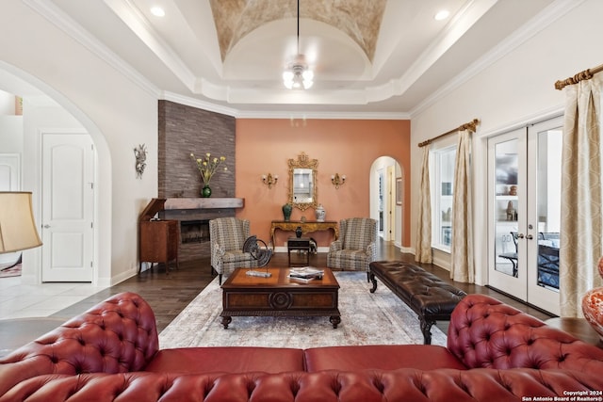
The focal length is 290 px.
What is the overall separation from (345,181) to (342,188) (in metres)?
0.21

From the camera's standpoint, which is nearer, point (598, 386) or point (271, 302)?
point (598, 386)

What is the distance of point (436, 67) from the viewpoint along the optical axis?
4777mm

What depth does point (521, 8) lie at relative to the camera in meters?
3.30

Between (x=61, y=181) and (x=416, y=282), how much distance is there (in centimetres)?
536

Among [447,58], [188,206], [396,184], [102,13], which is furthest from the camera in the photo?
[396,184]

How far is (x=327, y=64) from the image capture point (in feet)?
19.9

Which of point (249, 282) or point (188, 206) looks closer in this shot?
point (249, 282)

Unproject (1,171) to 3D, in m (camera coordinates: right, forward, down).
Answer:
(-6.43, 6.14, -0.63)

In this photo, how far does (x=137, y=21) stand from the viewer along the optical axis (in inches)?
154

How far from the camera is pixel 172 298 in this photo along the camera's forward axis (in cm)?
395

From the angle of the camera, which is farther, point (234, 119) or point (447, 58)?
point (234, 119)

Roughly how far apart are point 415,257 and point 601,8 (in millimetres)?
4868

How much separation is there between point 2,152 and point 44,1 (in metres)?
4.49

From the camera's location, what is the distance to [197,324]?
123 inches

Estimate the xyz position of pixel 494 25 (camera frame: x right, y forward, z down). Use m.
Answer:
(2.44, 3.63, -2.22)

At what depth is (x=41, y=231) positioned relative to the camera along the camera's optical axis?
4.47 metres

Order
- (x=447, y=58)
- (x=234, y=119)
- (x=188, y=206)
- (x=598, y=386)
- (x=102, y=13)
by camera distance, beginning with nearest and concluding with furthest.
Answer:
(x=598, y=386)
(x=102, y=13)
(x=447, y=58)
(x=188, y=206)
(x=234, y=119)

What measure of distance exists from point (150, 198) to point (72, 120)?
1787 mm

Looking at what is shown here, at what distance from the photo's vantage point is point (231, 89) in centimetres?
645

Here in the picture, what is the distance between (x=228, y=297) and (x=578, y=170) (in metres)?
3.80

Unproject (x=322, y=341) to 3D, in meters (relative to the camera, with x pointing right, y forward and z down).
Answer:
(0.20, 2.77, 1.36)

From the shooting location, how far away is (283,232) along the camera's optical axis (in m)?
7.36
